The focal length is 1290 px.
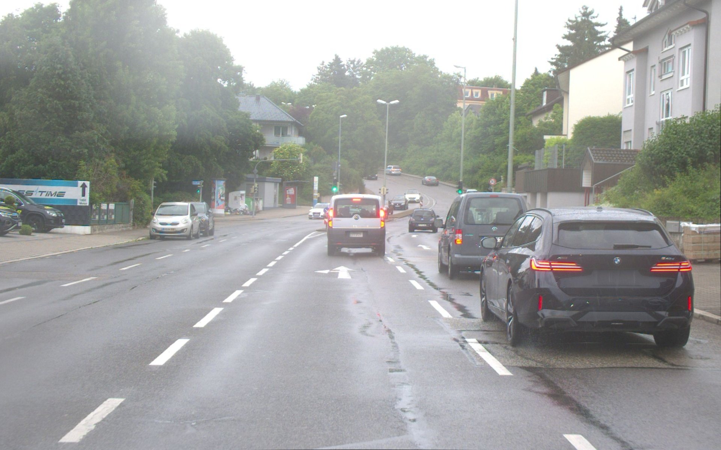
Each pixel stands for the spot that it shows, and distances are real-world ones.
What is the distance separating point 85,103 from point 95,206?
16.2 ft

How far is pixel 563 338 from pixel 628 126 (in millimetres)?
50983

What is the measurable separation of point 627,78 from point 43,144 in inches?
1311

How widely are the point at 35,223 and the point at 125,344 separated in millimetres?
34963

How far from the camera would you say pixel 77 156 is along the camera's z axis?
180 feet

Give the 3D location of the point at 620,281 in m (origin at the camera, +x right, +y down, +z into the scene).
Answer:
(2.57, 0.60, 12.61)

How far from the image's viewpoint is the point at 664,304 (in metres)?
12.6

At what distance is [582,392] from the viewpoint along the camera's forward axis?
1055 cm

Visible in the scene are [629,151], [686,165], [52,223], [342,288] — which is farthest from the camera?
[629,151]

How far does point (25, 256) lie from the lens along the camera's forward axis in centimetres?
3314

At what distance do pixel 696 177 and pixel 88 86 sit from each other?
28685 millimetres

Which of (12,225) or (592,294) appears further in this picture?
(12,225)

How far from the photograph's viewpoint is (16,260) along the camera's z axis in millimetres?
31447

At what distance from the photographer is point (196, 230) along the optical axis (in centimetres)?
5405

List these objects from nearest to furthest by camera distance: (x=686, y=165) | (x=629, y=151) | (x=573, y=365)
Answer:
(x=573, y=365) → (x=686, y=165) → (x=629, y=151)

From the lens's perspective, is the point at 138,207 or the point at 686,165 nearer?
the point at 686,165

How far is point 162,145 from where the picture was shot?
214 feet

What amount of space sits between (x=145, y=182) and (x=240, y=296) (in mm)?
43472

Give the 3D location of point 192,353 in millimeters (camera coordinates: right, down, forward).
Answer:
(-1687, 1340, 13061)

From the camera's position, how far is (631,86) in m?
71.6

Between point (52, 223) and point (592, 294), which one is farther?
point (52, 223)

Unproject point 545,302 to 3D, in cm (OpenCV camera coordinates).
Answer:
(184, 80, 1264)

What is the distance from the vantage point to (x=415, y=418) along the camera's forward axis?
9.12m
